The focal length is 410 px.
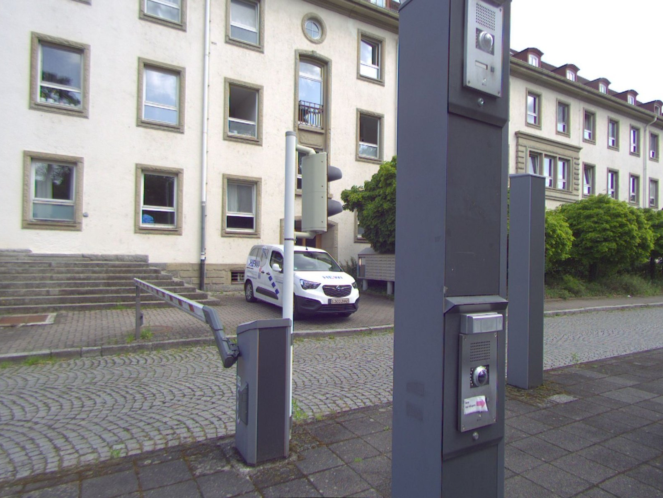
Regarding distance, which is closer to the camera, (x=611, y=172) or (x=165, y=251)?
(x=165, y=251)

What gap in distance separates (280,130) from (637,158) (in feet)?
122

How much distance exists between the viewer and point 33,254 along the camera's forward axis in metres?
11.9

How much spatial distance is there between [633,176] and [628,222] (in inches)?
654

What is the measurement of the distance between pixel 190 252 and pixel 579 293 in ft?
52.4

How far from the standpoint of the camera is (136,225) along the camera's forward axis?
44.8 feet

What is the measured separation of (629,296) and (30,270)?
72.3 ft

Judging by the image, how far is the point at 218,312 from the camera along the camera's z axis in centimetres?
1024

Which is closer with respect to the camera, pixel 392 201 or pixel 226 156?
pixel 392 201

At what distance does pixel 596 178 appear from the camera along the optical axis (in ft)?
92.6

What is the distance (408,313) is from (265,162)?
826 cm

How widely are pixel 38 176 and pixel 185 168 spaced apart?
4.47 metres

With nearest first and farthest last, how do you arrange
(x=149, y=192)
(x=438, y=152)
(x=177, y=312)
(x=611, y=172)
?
(x=438, y=152) → (x=177, y=312) → (x=149, y=192) → (x=611, y=172)

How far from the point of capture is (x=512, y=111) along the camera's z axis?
131 cm

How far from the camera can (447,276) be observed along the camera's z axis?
57.3ft

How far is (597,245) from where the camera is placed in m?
17.9

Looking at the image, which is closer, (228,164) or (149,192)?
(228,164)

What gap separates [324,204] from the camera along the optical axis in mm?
3084

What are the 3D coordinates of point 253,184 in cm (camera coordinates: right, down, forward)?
(-306, -240, 1595)

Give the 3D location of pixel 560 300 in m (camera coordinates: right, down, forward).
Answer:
(8.63, 1.86, 15.59)

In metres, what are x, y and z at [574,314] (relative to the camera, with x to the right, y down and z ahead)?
(7.35, 1.90, 12.46)

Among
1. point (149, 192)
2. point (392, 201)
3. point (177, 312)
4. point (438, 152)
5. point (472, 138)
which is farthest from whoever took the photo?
point (149, 192)

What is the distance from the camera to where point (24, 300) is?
31.0ft
